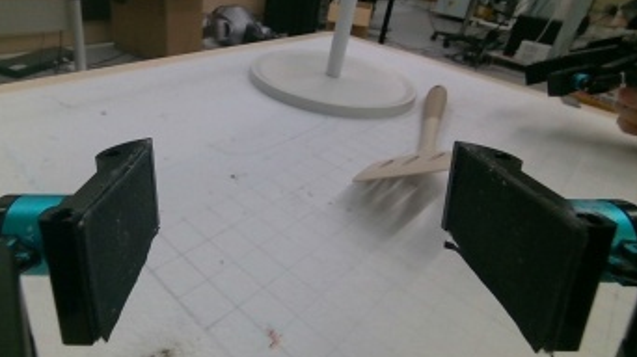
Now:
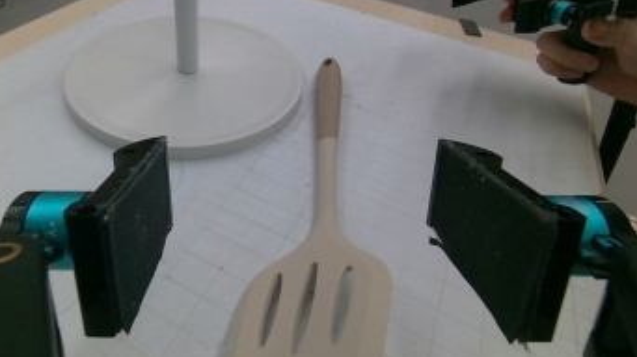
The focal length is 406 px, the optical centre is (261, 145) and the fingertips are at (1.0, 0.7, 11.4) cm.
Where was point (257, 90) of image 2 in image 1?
[382, 91]
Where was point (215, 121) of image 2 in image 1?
[350, 98]
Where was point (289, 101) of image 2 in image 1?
[404, 99]
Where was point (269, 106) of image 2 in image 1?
[389, 99]
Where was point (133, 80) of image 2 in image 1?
[295, 74]
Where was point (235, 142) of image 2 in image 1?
[363, 109]
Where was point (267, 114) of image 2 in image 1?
[387, 102]
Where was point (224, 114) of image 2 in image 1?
[357, 96]
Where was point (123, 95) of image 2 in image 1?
[289, 78]
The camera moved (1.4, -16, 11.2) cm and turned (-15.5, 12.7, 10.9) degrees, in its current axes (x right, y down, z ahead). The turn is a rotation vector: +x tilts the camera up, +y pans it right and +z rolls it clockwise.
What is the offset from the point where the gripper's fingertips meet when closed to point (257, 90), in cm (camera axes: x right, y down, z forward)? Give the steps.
In image 1: (382, 91)
Lens distortion: small
With the camera's turn undone = (382, 91) rotated by (15.5, -12.7, -10.9) degrees = (271, -38)
Parallax in y = -38 − 90 = -128 px
Pixels from centre = -38 − 145 = -183 px
Depth = (focal length × move down − pixels from centre × move ahead) / parallax = (406 × (-16) − (-183) × 11.2) / (-128) = (-6496 − (-2049.6)) / (-128) = -4446.4 / (-128) = 34.7 cm
Right of the camera = (x − centre x) × depth / focal length = (257 − 261) × 34.7 / 406 = -0.3 cm
Down from the camera = (y − centre y) × depth / focal length = (90 − 145) × 34.7 / 406 = -4.7 cm
From the fingertips = (right, down, depth) − fingertips = (-0.3, -4.7, 34.7) − (1.0, 0.7, 11.4) = (-1.3, -5.4, 23.3) cm
Between the fingers? no
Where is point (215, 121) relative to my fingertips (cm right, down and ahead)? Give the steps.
In image 1: (350, 98)
Lens distortion: small
With the camera's turn undone = (350, 98) rotated by (15.5, -12.7, -10.9) degrees = (240, -26)
Parallax in y = -26 − 121 = -147 px
Pixels from centre = -26 − 145 = -171 px
Depth = (focal length × move down − pixels from centre × move ahead) / parallax = (406 × (-16) − (-171) × 11.2) / (-147) = (-6496 − (-1915.2)) / (-147) = -4580.8 / (-147) = 31.2 cm
Right of the camera = (x − centre x) × depth / focal length = (215 − 261) × 31.2 / 406 = -3.5 cm
Down from the camera = (y − centre y) × depth / focal length = (121 − 145) × 31.2 / 406 = -1.8 cm
From the fingertips = (right, down, depth) − fingertips = (-3.5, -1.8, 31.2) − (1.0, 0.7, 11.4) = (-4.5, -2.5, 19.8) cm
Between the fingers? no
